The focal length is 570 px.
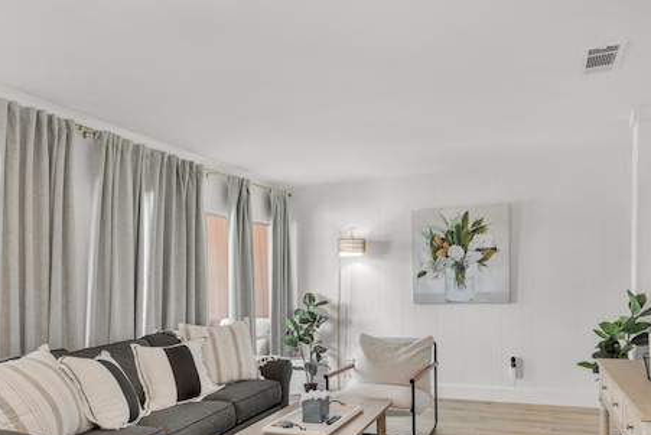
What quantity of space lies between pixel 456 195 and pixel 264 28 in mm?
4136

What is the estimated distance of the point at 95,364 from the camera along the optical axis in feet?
10.2

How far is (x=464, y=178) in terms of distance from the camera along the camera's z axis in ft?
20.8

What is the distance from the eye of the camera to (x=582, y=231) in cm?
585

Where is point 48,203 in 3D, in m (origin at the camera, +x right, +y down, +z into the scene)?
(-1.75, -0.09, 3.51)

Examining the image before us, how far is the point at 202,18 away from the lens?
99.5 inches

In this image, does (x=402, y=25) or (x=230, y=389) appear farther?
(x=230, y=389)

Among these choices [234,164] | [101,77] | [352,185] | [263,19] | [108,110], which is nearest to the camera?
[263,19]

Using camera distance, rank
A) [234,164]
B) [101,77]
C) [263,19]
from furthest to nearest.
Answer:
[234,164] → [101,77] → [263,19]

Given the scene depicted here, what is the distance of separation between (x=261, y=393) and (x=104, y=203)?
1807 mm

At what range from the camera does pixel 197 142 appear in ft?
15.5

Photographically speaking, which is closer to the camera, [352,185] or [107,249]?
[107,249]

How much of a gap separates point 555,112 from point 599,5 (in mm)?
1670

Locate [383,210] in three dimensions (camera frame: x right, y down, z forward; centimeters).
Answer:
(67, -8, 670)

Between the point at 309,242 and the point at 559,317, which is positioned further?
the point at 309,242

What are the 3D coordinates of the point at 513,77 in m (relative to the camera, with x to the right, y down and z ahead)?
(1.08, -0.80, 3.41)

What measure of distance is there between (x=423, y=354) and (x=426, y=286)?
1.71 meters

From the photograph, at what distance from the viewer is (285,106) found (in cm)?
383

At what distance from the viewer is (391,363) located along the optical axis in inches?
186

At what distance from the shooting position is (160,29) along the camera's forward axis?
8.61 feet

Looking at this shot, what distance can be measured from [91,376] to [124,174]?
1.68 m

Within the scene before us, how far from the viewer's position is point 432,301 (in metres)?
6.34

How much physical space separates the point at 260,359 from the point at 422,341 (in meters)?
1.39
